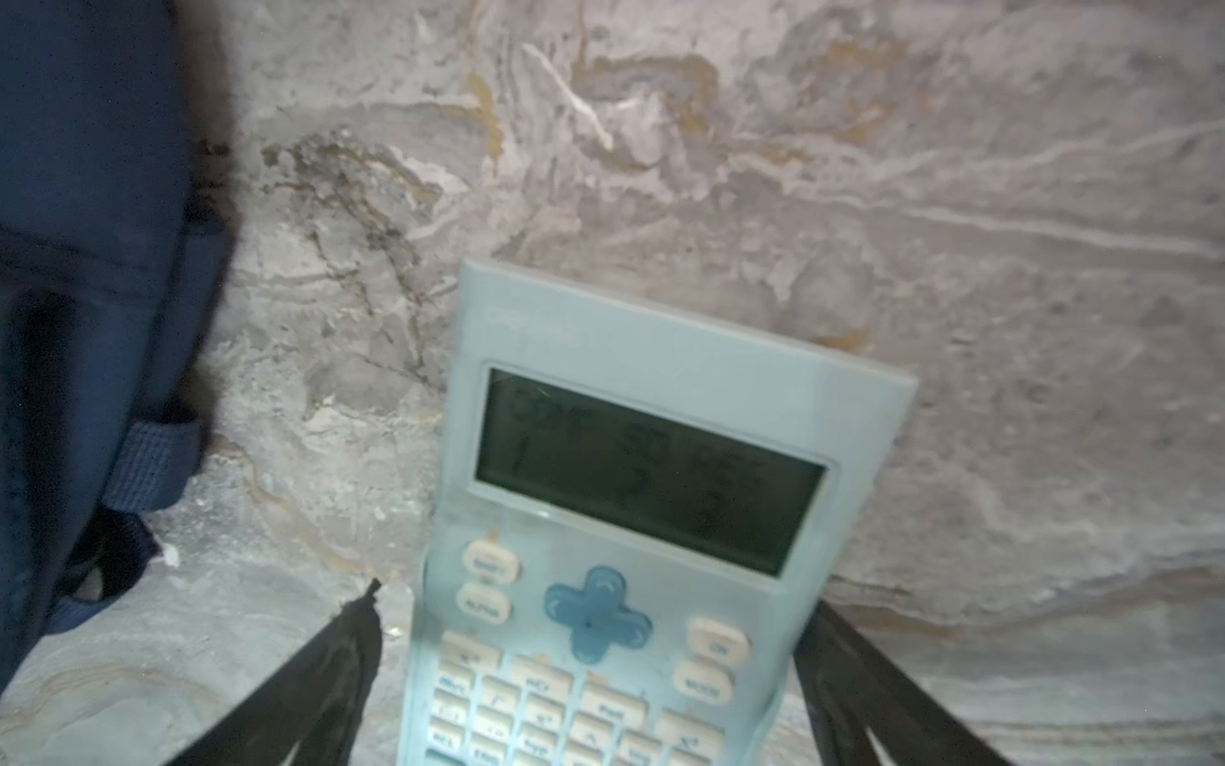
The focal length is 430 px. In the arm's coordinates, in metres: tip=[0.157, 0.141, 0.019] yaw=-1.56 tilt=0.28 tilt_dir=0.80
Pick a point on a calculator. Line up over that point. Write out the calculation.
Calculator: at (665, 448)
Going straight down, the gripper lands at: (578, 619)
Error right in the picture ≈ 0.017 m
Error up in the picture ≈ 0.041 m
Picture right, in the arm's axes = (cos(yaw), sin(yaw)) = (cos(-1.56), sin(-1.56)) = (0.011, -1.000)
Picture up, in the arm's axes = (-sin(yaw), cos(yaw)) = (1.000, 0.011)
Move = error right × picture right + error up × picture up = 0.017 × (0.011, -1.000) + 0.041 × (1.000, 0.011) = (0.041, -0.017) m
Goal = tip + move = (0.157, 0.141) + (0.041, -0.017) = (0.198, 0.124) m
Distance to move = √(0.041² + (-0.017)²) = 0.044 m
Lined up before moving (within 0.02 m)? 0.044 ≥ 0.02, so no
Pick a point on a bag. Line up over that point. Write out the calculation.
Bag: at (112, 248)
Going straight down, the gripper lands at: (578, 619)
Error right in the picture ≈ -0.088 m
Error up in the picture ≈ 0.073 m
Picture right, in the arm's axes = (cos(yaw), sin(yaw)) = (cos(-1.56), sin(-1.56)) = (0.011, -1.000)
Picture up, in the arm's axes = (-sin(yaw), cos(yaw)) = (1.000, 0.011)
Move = error right × picture right + error up × picture up = -0.088 × (0.011, -1.000) + 0.073 × (1.000, 0.011) = (0.072, 0.089) m
Goal = tip + move = (0.157, 0.141) + (0.072, 0.089) = (0.229, 0.230) m
Distance to move = √(0.072² + 0.089²) = 0.114 m
Lined up before moving (within 0.02 m)? 0.114 ≥ 0.02, so no
